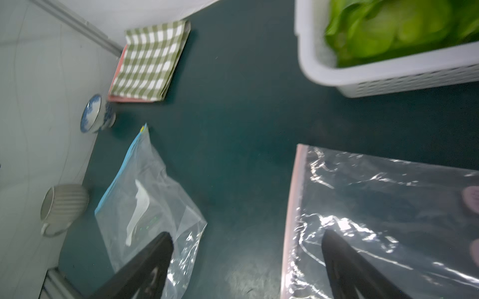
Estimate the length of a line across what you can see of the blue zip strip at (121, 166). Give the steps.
Physical size ~ 28.4 cm
Edge pixels: (94, 211), (147, 125)
Apparent size = sqrt((147 - 94)**2 + (211 - 125)**2) = 101 px
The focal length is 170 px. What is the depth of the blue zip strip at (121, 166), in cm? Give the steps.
Depth = focal length * physical size / apparent size = 170 * 28.4 / 101 = 47.8 cm
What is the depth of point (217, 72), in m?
0.382
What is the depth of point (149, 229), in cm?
35.6
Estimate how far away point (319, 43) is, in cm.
18.2
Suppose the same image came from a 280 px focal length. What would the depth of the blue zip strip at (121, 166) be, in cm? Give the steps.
Depth = focal length * physical size / apparent size = 280 * 28.4 / 101 = 78.7 cm
